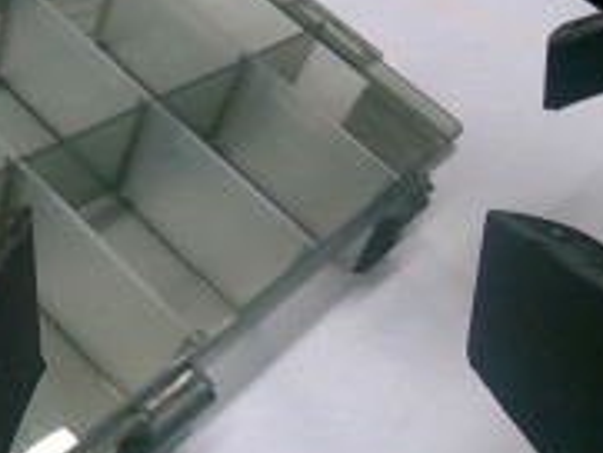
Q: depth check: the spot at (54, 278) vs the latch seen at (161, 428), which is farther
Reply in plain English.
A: For the spot at (54, 278) versus the latch seen at (161, 428), the deeper object is the spot at (54, 278).
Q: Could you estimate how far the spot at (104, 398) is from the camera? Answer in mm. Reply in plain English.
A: From where the picture was taken, the spot at (104, 398) is about 184 mm away.
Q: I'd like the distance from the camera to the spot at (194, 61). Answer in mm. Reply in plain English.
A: The camera is separated from the spot at (194, 61) by 252 mm.
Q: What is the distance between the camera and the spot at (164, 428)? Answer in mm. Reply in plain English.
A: The distance between the lens and the spot at (164, 428) is 153 mm.
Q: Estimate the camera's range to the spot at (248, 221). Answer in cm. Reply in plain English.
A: The spot at (248, 221) lies at roughly 20.4 cm from the camera.
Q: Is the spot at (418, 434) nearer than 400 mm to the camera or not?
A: Yes.
